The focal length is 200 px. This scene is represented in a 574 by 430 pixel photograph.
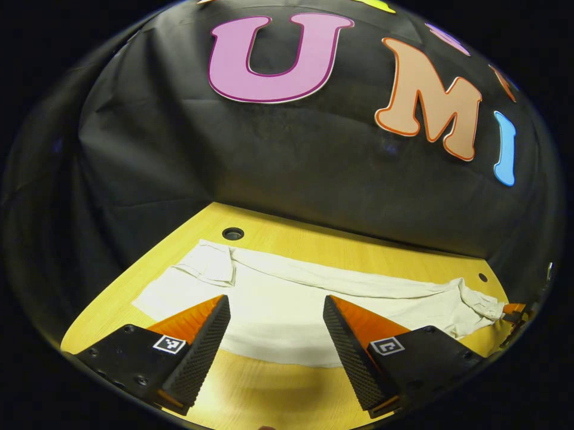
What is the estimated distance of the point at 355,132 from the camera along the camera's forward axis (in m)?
0.323

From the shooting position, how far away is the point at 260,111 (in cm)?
33.5

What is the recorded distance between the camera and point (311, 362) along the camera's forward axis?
19.7 cm

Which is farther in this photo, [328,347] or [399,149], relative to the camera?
[399,149]

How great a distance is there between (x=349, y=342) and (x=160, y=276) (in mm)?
353

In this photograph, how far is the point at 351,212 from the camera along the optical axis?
17.46 inches

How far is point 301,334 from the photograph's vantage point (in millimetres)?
241

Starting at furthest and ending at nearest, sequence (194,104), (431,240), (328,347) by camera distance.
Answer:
(431,240) → (194,104) → (328,347)

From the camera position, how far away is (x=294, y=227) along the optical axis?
499 millimetres

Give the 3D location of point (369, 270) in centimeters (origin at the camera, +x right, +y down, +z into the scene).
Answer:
(18.4, 14.0, 38.1)

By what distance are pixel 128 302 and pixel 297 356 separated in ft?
0.995

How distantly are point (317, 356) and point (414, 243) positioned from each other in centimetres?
42.7

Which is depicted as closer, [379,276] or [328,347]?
[328,347]

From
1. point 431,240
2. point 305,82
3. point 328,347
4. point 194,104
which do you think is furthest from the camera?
point 431,240

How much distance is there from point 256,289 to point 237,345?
4.80 inches

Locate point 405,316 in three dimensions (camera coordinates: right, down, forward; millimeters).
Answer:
(221, 211, 256)

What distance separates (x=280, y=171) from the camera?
419mm

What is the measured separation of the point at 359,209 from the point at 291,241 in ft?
0.600

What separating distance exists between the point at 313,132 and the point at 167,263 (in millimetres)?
421

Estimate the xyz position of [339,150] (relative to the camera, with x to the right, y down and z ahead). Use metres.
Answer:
(0.106, -0.148, 0.356)

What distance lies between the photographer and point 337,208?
0.446m

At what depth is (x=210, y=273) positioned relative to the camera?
1.045ft

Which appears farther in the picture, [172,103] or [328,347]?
[172,103]
